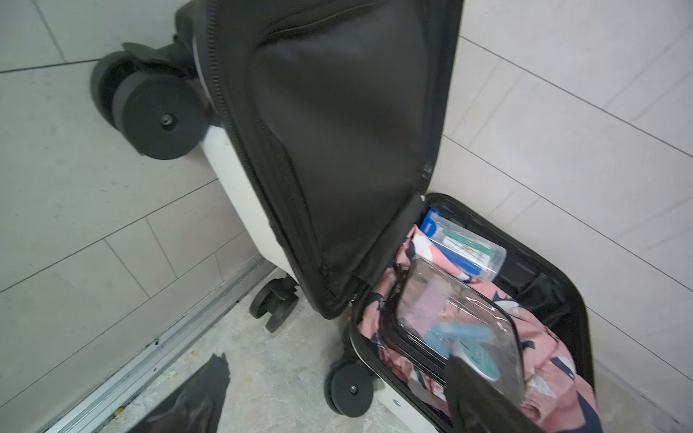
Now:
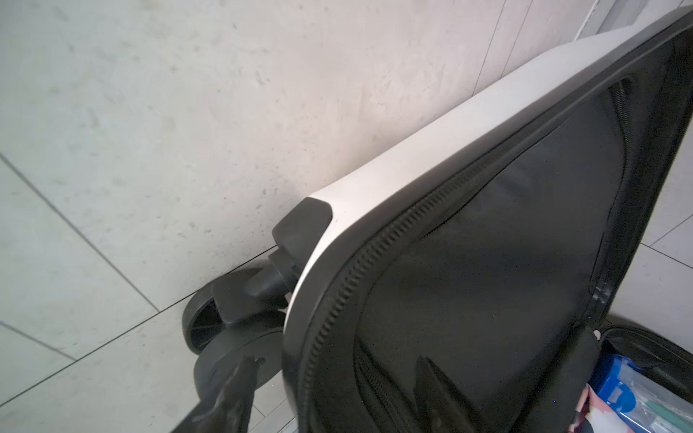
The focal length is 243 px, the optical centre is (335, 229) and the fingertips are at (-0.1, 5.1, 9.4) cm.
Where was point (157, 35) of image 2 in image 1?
out of view
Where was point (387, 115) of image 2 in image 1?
out of view
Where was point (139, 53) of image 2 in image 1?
out of view
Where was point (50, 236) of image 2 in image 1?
out of view
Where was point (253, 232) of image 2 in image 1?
[155, 21]
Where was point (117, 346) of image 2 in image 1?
[21, 82]
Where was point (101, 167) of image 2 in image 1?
out of view
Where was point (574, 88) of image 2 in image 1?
out of view
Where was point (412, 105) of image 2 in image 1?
out of view
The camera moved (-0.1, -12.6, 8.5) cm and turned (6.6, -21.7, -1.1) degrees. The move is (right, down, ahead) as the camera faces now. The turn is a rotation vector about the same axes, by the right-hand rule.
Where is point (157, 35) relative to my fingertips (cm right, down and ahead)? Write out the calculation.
In image 1: out of view, so can't triangulate
Estimated depth ≈ 8.4 cm
Right of the camera ≈ -6.1 cm
Down from the camera ≈ -6.3 cm
Offset = (right, down, depth) − fingertips = (-6.1, -6.3, 8.4) − (-0.1, 5.1, 9.4) = (-6.0, -11.4, -1.0) cm
Between the fingers? no
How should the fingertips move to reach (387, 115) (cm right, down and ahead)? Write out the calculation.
In image 1: out of view, so can't triangulate
Estimated depth ≈ 17.5 cm
Right of the camera ≈ 3.8 cm
Down from the camera ≈ -7.7 cm
Offset = (right, down, depth) − fingertips = (3.8, -7.7, 17.5) − (-0.1, 5.1, 9.4) = (3.9, -12.8, 8.1) cm
Between the fingers? no
